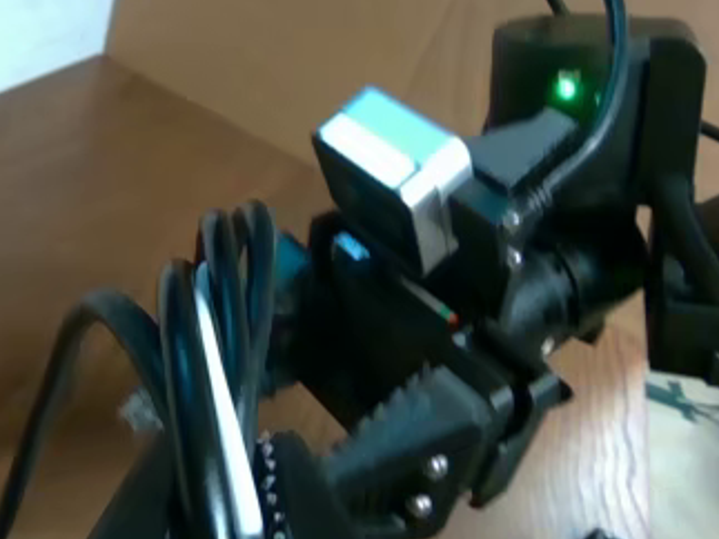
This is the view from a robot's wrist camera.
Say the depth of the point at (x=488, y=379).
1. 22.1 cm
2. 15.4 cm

1

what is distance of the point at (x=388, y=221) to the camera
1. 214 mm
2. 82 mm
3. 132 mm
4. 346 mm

1

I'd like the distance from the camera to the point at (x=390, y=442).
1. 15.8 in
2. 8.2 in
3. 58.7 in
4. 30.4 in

2

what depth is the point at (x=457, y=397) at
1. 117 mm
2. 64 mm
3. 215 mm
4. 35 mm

3

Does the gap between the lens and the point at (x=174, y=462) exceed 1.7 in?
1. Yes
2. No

1

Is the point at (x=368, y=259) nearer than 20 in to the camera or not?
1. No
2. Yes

2

